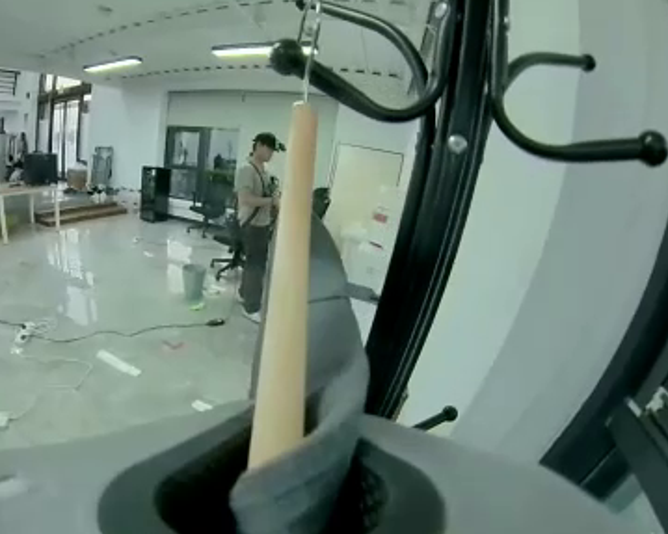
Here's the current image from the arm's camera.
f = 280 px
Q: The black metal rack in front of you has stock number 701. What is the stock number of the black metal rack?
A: 701
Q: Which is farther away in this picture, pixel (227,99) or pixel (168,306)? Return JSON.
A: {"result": "pixel (227,99)"}
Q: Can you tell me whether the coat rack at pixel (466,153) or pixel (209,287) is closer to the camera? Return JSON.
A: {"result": "coat rack at pixel (466,153)"}
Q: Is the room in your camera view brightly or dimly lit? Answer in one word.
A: Brightly
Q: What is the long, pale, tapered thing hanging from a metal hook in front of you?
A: A wooden rod
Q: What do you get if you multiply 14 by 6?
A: Multiplying 14 by 6 gives 84.
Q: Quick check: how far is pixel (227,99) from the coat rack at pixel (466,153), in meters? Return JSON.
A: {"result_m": 4.77}
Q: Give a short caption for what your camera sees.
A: Wooden rod hanging from a black rack indoors
